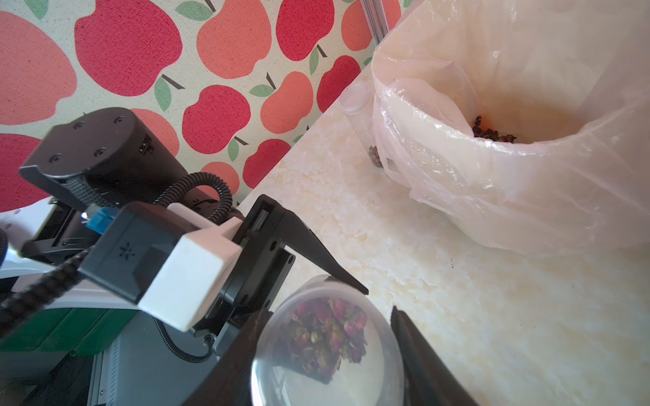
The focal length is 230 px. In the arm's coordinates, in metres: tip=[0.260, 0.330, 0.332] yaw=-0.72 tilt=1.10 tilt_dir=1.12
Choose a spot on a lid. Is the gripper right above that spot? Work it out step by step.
Lid: pixel (355, 97)
Where the gripper would land: (429, 346)
Gap right in the image ≈ -0.019 m
Gap up in the image ≈ 0.322 m
Image right, in the arm's axes = (cos(yaw), sin(yaw)) = (cos(-0.72), sin(-0.72)) = (0.752, -0.659)
Image up, in the arm's axes = (-sin(yaw), cos(yaw)) = (0.659, 0.752)
Move = gap right × image right + gap up × image up = -0.019 × (0.752, -0.659) + 0.322 × (0.659, 0.752) = (0.198, 0.255) m
Goal = tip + move = (0.260, 0.330) + (0.198, 0.255) = (0.458, 0.585) m
Length of the move = √(0.198² + 0.255²) = 0.323 m
Lined up (within 0.02 m)? 0.323 ≥ 0.02, so no
